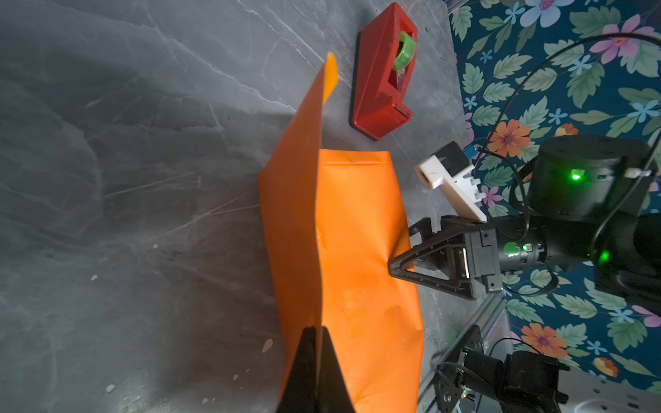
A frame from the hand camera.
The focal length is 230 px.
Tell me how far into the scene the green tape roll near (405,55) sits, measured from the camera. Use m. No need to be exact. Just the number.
0.31
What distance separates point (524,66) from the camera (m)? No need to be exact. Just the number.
0.55
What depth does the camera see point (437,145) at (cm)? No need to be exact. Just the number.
50
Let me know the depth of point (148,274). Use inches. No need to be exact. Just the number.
7
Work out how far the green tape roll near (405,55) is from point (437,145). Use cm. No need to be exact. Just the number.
25
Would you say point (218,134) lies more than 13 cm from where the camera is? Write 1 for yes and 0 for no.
1
